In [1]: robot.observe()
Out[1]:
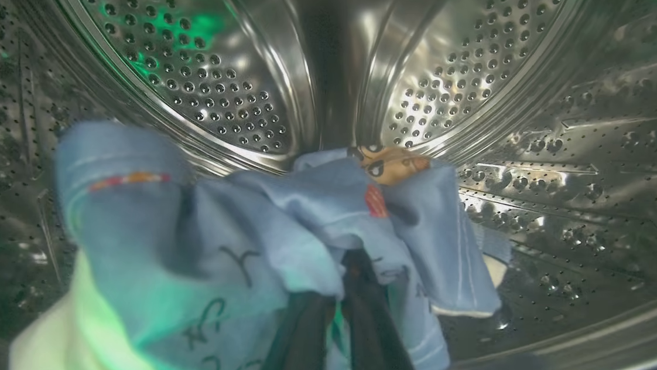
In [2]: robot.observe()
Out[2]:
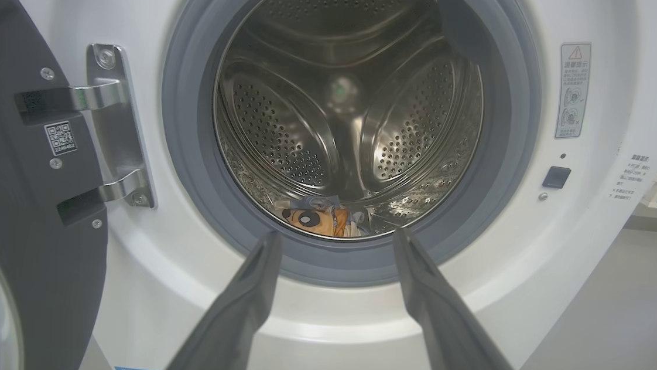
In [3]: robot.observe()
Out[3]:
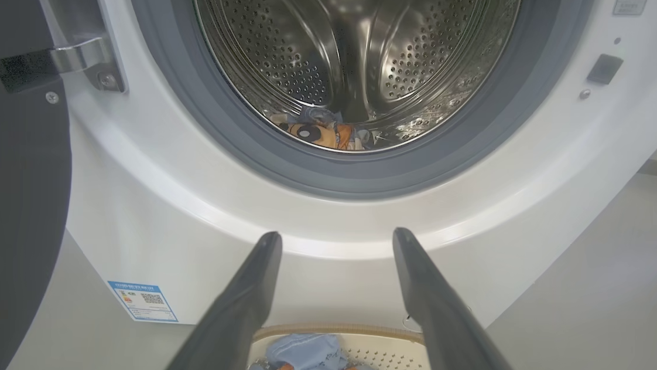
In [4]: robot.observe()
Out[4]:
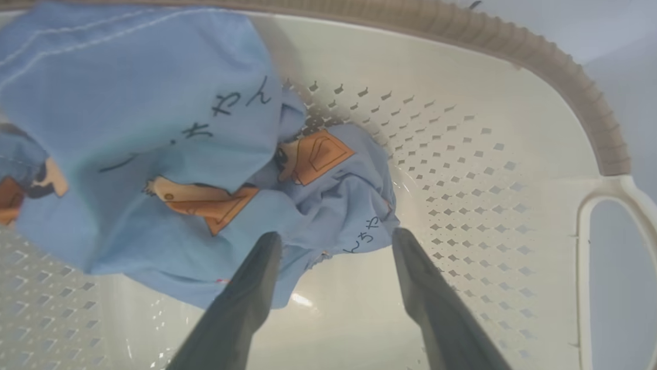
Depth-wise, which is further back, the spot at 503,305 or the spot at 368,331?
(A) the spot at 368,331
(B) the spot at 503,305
(A)

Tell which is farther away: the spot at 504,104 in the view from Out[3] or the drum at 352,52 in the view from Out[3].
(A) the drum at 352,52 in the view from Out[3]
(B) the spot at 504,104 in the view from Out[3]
(A)

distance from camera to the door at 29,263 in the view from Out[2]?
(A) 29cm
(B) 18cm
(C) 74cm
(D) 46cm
(B)

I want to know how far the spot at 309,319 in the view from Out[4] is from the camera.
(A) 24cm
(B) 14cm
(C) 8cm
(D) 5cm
(A)

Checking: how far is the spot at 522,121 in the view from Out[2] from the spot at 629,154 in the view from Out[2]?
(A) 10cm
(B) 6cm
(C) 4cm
(A)

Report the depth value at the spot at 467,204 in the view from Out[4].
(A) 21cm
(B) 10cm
(A)

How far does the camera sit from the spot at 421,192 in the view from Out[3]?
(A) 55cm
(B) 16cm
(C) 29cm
(C)

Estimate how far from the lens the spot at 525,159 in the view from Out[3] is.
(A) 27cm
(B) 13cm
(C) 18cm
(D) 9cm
(A)

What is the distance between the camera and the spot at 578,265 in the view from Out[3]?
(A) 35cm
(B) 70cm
(B)

